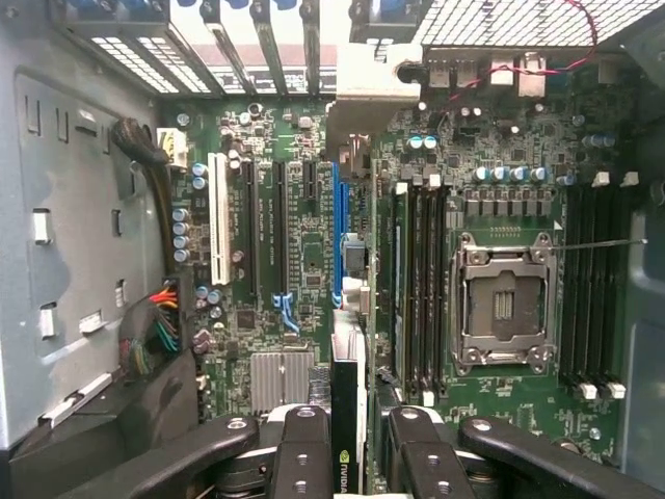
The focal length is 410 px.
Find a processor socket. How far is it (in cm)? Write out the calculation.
Location: (502, 295)
Edges: (503, 246), (503, 364)
Span in pixels = 364 - 246 = 118 px
Physical span: about 8.4 cm
Depth = focal length * physical span / span in pixels = 410 * 8.4 / 118 = 29.2 cm
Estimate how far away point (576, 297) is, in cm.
29.1
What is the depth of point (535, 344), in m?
0.29
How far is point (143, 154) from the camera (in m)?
0.22
